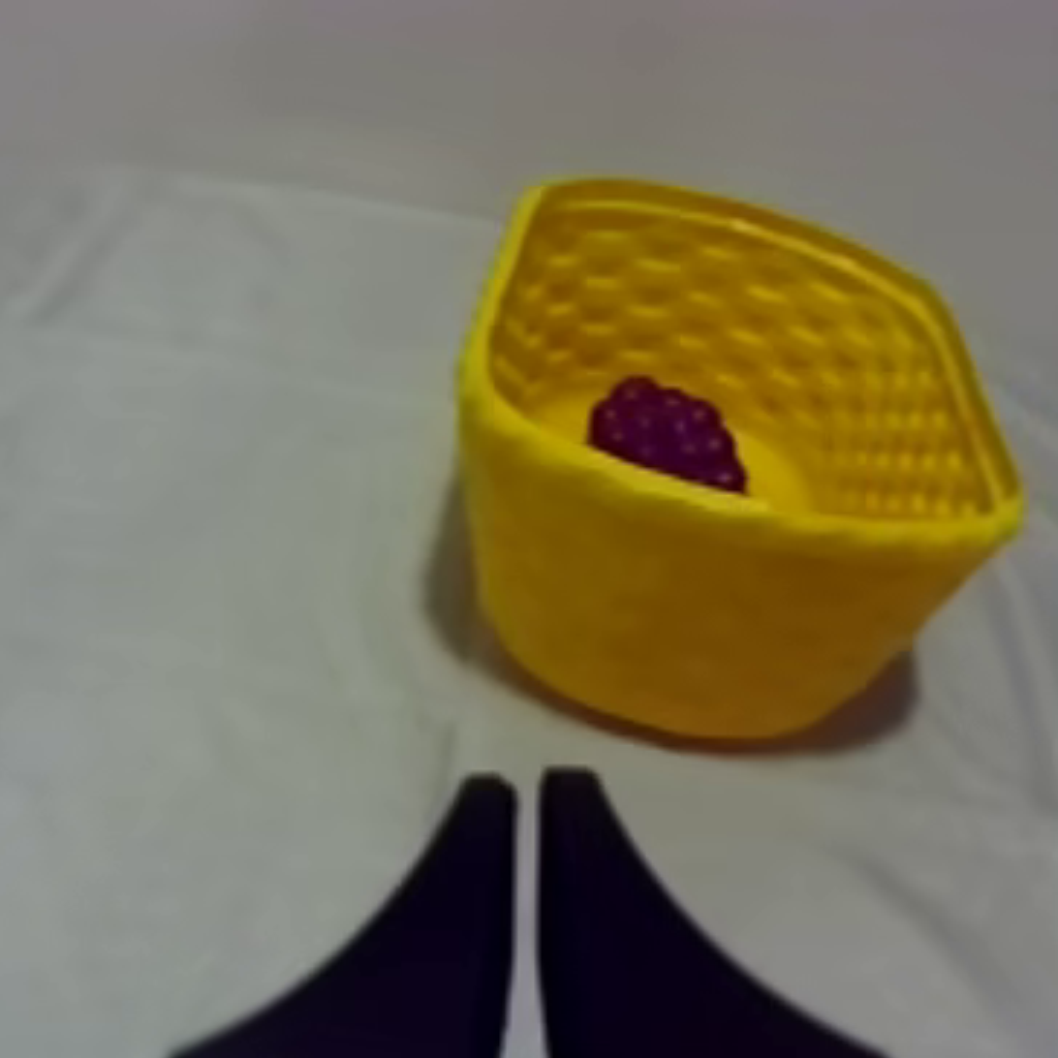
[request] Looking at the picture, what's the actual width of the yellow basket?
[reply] 15.9 centimetres
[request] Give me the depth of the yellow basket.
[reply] 31.8 centimetres
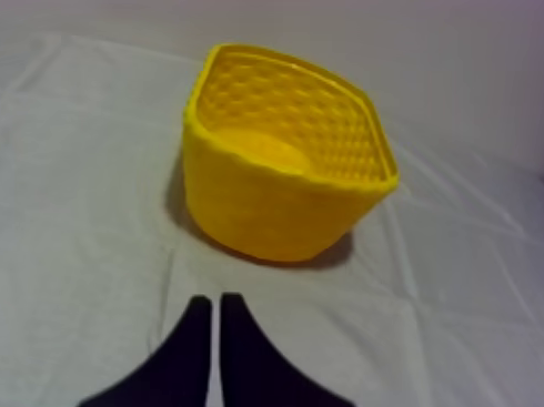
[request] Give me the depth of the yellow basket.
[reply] 48.9 centimetres
